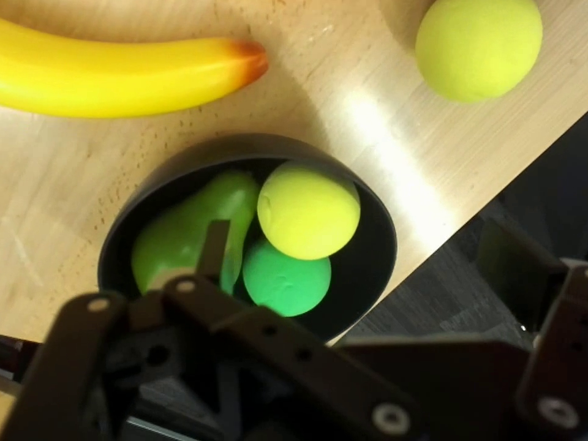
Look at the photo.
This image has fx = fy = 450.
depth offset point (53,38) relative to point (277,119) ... -0.068 m
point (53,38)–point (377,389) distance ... 0.210 m
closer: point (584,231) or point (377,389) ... point (377,389)
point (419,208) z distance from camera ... 0.341 m
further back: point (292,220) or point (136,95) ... point (292,220)
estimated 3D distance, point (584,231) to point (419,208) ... 1.017 m
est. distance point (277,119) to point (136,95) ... 0.090 m
